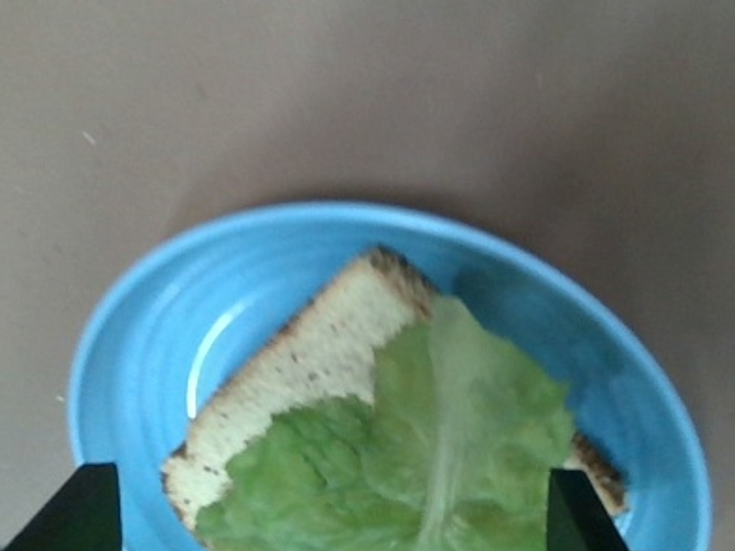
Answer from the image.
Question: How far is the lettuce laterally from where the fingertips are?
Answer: Relative to the jaws, the side-to-side position of the lettuce is 0.008 m right.

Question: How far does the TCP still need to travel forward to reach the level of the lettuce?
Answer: Depth-wise, along the approach, the lettuce lies in front of the fingers by 0.055 m.

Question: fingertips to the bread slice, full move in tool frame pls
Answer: The fingertips will meet the bread slice after a gripper-frame move of 0.009 m left, 0.013 m up and 0.054 m forward.

